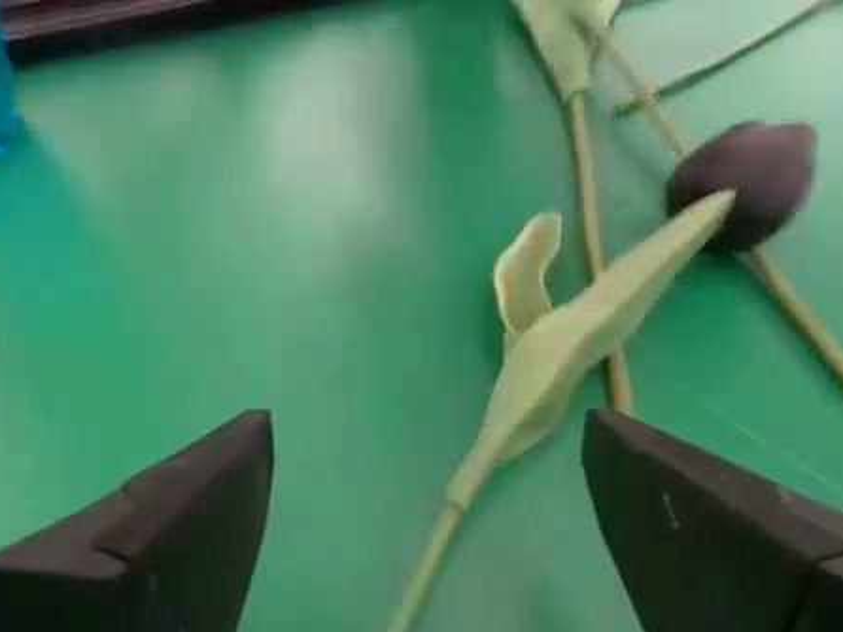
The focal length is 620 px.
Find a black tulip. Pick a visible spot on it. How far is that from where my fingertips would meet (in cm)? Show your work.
Where the fingertips would meet: at (430, 441), depth ≈ 10.9 cm
Black tulip: at (753, 161), depth ≈ 16.8 cm
Ahead = object depth - fingertip depth = 16.8 - 10.9 = 5.9 cm
Right of the fingertips ≈ 9.5 cm
Down from the fingertips ≈ -6.6 cm
Straight-line distance = sqrt(ahead^2 + right^2 + down^2) = sqrt(5.9^2 + 9.5^2 + (-6.6)^2) = 13.0 cm
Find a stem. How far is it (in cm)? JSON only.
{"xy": [584, 152], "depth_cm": 23.1}
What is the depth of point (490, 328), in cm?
17.7
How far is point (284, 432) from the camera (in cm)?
15.9
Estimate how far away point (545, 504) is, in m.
0.140
